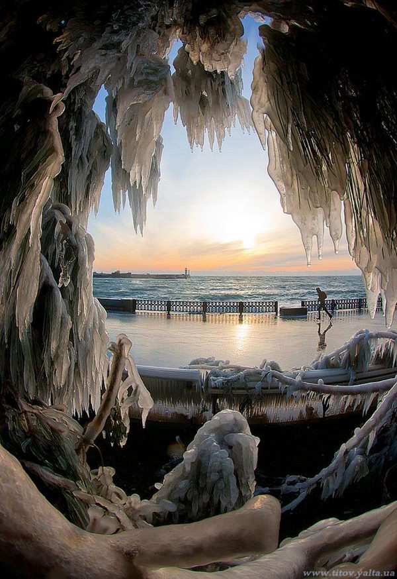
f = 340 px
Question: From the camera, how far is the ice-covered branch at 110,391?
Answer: Approximately 101.0 centimeters

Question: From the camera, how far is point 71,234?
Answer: Approximately 88.2 centimeters

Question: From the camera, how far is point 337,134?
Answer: Approximately 62.7 centimeters

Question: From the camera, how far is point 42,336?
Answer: Approximately 83.4 centimeters

